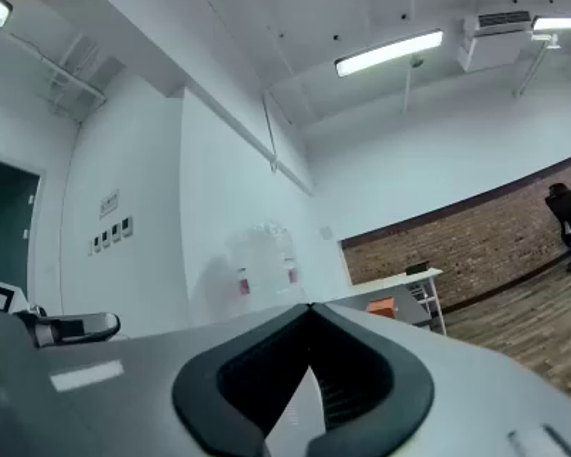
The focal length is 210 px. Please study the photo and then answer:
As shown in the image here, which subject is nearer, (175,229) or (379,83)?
(175,229)

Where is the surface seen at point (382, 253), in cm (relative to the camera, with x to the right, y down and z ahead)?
(126.0, 34.6, 263.6)

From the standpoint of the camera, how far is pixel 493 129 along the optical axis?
1.96 metres

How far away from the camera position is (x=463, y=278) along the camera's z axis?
215.4 cm

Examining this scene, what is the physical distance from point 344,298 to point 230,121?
1721 mm

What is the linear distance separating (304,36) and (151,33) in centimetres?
170.4

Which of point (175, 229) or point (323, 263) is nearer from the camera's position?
point (175, 229)

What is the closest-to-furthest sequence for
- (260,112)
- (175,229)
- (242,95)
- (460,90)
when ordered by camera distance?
(175,229), (242,95), (260,112), (460,90)

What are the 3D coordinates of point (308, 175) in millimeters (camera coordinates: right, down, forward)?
(312, -725, 2848)

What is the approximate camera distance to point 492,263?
2.00 meters

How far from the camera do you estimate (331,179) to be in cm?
292.9

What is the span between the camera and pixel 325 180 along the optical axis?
296.1 centimetres

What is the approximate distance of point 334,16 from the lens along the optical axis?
147.8 cm

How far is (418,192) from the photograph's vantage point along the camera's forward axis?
7.893ft

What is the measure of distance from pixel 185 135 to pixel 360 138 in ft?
8.49

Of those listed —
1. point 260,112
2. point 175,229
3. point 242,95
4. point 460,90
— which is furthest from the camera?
point 460,90

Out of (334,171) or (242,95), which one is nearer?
(242,95)

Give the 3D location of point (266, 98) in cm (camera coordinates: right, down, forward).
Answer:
(-23.0, -135.0, 202.0)

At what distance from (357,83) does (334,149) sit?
3.270 ft

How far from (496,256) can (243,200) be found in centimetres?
303.3

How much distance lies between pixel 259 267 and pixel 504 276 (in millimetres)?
3095

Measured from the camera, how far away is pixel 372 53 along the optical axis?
1441 mm

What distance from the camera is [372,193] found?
266.5cm
